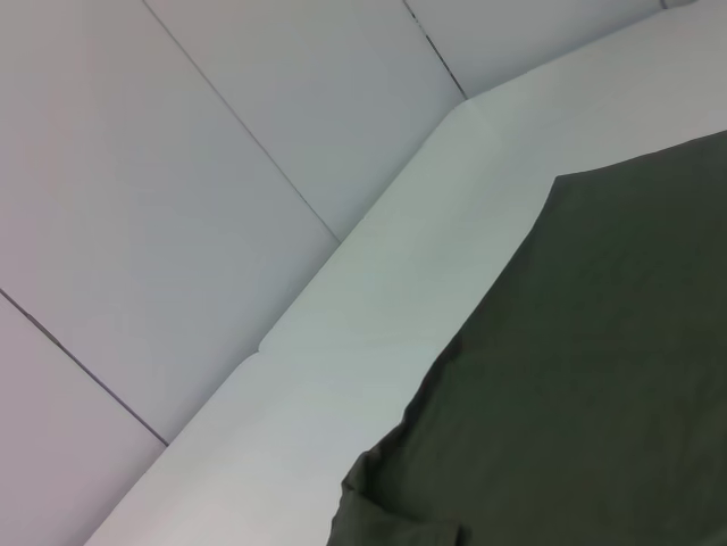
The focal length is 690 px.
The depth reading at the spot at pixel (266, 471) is 0.640 meters.
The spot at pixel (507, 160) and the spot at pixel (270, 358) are 0.385 meters apart.
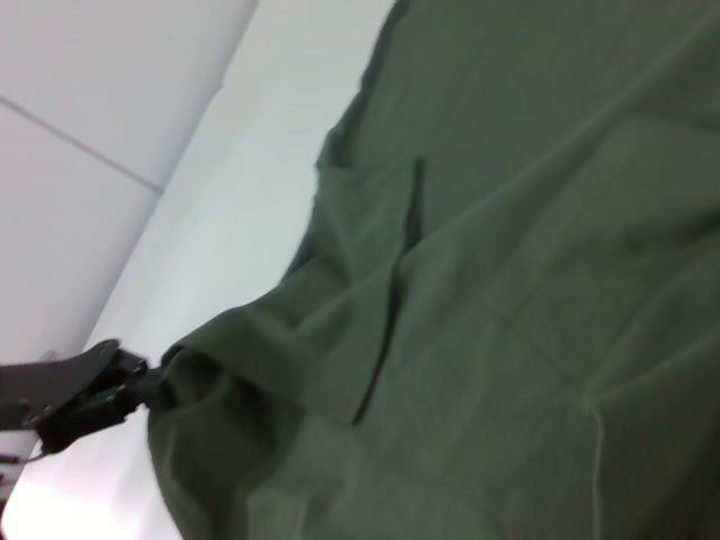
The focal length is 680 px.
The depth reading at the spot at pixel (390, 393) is 0.362 meters.
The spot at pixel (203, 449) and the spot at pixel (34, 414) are 0.124 meters apart.
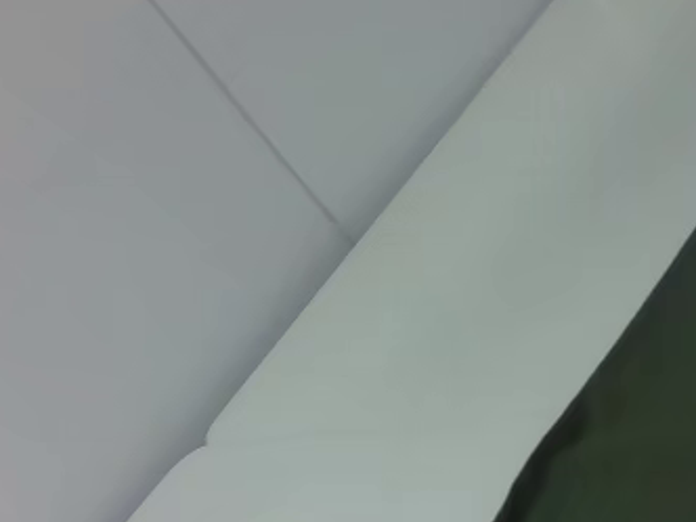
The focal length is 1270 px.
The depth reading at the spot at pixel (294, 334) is 0.967 meters.
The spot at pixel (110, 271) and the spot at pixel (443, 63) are 0.378 meters apart.
